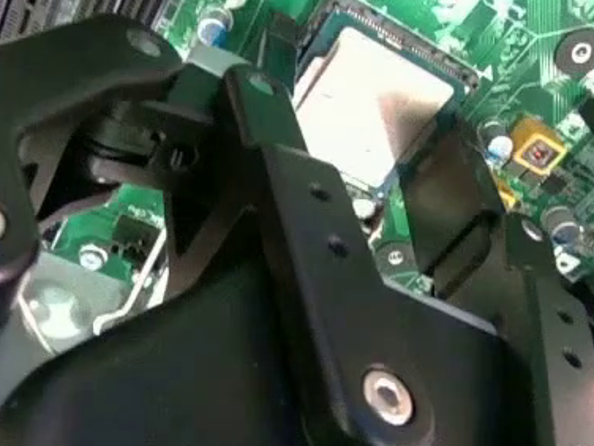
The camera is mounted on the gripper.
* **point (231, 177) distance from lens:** 0.10 meters
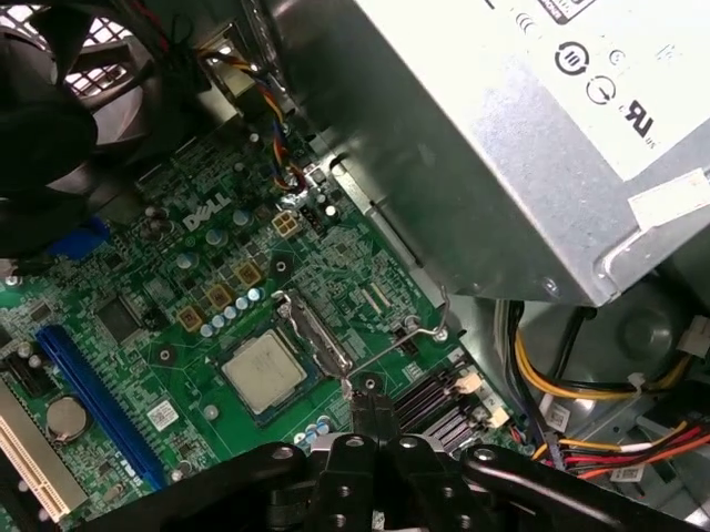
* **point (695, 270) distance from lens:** 0.21 meters
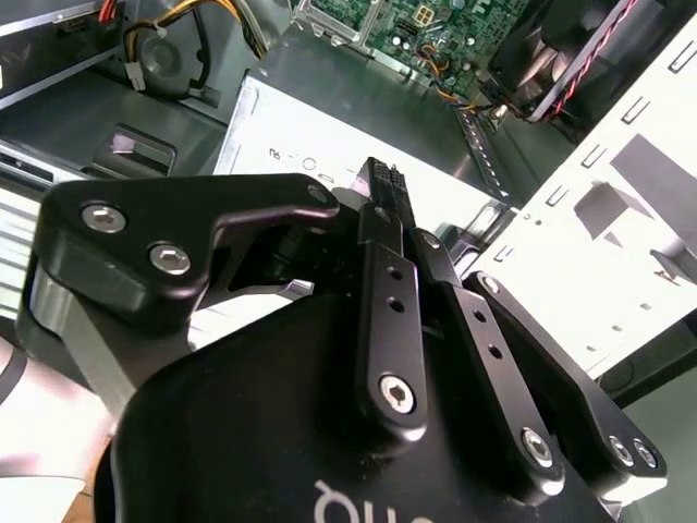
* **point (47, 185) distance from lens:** 0.21 meters
